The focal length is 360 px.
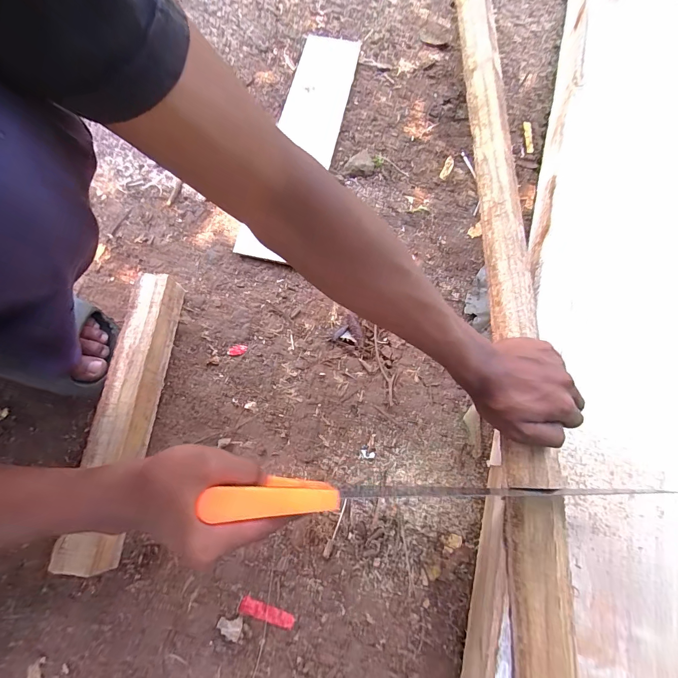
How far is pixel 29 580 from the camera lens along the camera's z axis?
1.218 ft

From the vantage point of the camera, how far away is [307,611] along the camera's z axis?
14.80 inches

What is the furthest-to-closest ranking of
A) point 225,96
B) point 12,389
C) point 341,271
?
1. point 12,389
2. point 341,271
3. point 225,96

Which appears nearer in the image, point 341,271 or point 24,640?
point 341,271

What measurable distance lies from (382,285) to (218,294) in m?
0.29

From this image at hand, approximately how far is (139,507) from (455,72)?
2.762 feet

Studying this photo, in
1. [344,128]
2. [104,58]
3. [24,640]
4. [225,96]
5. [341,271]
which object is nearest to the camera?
[104,58]

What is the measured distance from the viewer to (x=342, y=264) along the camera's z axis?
10.88 inches

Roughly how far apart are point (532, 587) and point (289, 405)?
0.31 metres

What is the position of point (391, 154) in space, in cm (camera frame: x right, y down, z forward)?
(8.8, -31.1, 59.8)

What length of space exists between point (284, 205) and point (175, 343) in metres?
0.31

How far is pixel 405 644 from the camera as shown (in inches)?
14.44

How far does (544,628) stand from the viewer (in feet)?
1.02

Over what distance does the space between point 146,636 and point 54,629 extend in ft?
0.31

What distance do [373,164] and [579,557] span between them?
0.60 meters

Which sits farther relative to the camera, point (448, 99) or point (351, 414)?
point (448, 99)

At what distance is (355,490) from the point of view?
16.49 inches

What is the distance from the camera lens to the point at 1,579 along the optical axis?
366mm

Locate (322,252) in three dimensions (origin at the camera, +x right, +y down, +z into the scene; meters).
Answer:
(-0.013, -0.065, 0.270)

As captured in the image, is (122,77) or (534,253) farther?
(534,253)

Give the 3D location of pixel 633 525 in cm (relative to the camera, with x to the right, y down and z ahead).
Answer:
(33.3, 21.1, 40.2)

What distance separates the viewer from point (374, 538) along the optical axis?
1.319 ft

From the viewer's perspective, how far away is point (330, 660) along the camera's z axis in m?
0.36
